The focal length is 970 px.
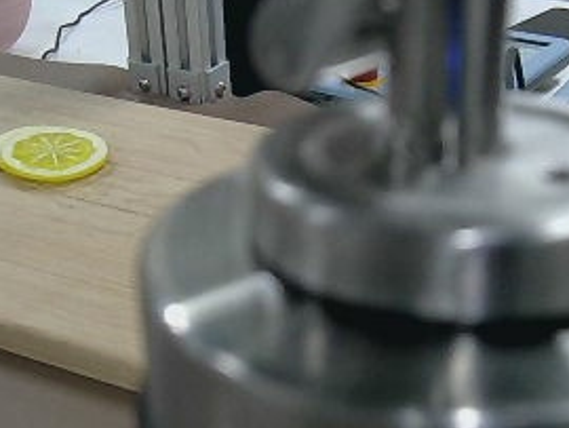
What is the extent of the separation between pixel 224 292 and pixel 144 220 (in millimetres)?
265

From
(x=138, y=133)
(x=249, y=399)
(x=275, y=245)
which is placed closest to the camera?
(x=249, y=399)

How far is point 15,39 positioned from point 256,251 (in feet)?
2.911

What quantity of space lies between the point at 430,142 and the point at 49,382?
0.243 meters

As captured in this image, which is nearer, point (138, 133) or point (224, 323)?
point (224, 323)

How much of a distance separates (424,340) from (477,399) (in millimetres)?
21

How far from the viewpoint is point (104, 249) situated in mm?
483

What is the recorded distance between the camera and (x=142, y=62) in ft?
2.249

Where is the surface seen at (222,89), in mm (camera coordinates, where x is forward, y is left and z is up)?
(684, 43, 85)

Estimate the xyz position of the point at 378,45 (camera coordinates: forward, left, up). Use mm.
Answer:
(225, -21, 38)

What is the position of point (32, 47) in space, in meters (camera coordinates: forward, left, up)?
(1.131, 0.284, 0.187)

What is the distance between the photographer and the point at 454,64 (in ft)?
0.722

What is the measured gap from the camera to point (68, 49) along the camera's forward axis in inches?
44.07

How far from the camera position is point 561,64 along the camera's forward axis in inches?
37.75

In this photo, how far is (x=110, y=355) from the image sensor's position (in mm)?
408

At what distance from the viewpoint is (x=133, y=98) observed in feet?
2.238

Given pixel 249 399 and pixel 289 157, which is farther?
pixel 289 157

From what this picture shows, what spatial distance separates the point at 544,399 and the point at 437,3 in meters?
0.091

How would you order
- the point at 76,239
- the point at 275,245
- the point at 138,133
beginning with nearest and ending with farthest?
the point at 275,245 < the point at 76,239 < the point at 138,133

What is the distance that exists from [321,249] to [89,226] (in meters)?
0.293

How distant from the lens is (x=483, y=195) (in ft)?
0.781

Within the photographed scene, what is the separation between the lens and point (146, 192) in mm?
536
